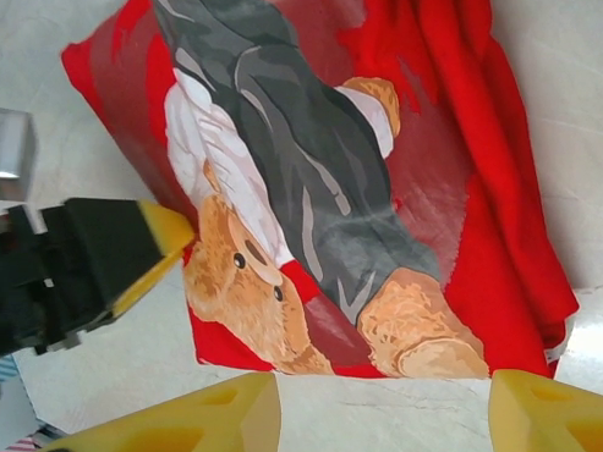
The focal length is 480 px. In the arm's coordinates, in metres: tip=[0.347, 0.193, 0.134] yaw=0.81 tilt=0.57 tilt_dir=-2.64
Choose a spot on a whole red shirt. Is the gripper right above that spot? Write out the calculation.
Whole red shirt: pixel (478, 202)
Going straight down, the gripper lands at: (523, 242)
Error right in the image ≈ -0.014 m
Error up in the image ≈ 0.016 m
Image right, in the arm's axes = (cos(yaw), sin(yaw)) = (cos(0.81), sin(0.81)) = (0.689, 0.724)
Image up, in the arm's axes = (-sin(yaw), cos(yaw)) = (-0.724, 0.689)
Move = error right · image right + error up · image up = -0.014 · (0.689, 0.724) + 0.016 · (-0.724, 0.689) = (-0.021, 0.001) m
Goal = tip + move = (0.347, 0.193) + (-0.021, 0.001) = (0.326, 0.194) m
Length of the move = √((-0.021)² + 0.001²) = 0.021 m
Lined up (within 0.02 m)? 0.021 ≥ 0.02, so no
